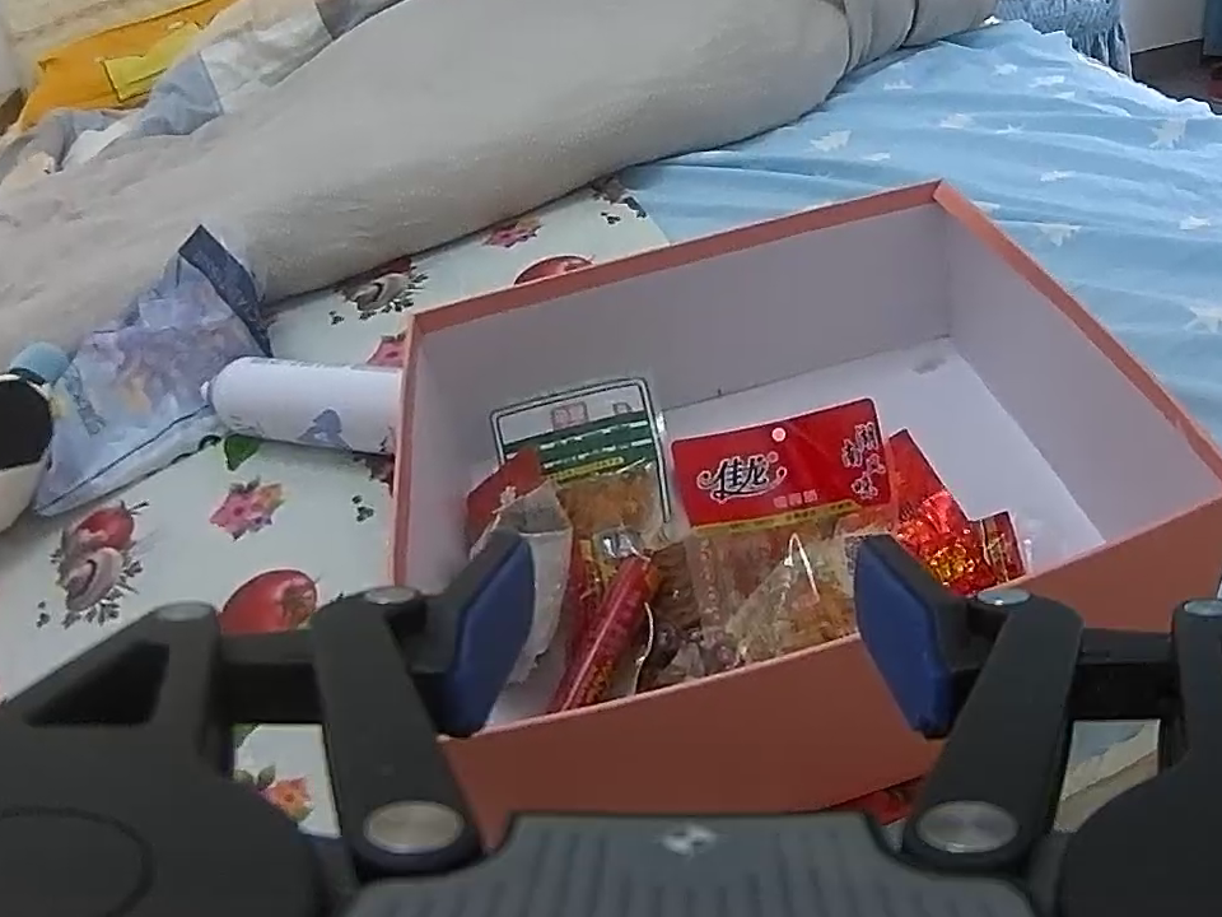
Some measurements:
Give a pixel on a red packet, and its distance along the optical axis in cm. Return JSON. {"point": [782, 479], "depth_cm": 43}
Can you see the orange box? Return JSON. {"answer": true}
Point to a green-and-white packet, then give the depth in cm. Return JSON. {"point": [584, 441], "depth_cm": 56}
